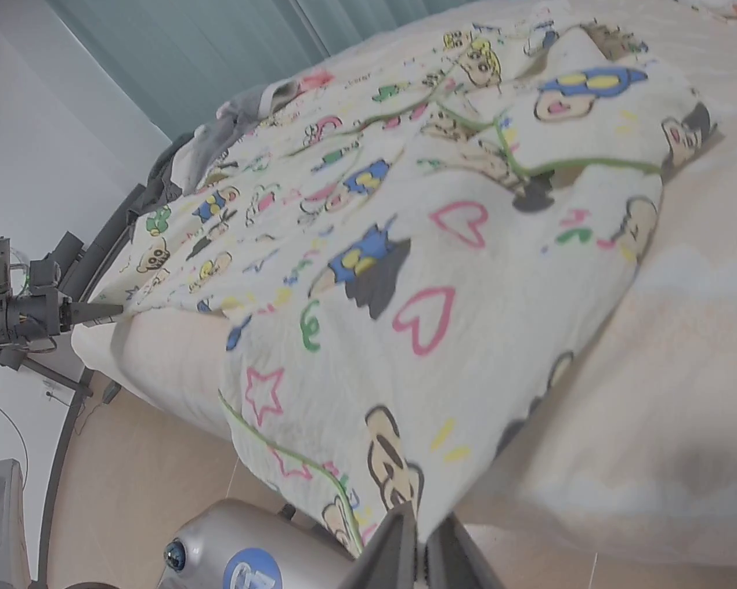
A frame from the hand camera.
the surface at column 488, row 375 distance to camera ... 2.9 inches
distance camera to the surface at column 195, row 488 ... 27.2 inches
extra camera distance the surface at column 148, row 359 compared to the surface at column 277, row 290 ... 4.0 inches
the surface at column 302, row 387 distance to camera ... 4.6 inches
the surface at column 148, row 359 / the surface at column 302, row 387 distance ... 9.4 inches
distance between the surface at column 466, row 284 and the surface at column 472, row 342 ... 0.8 inches
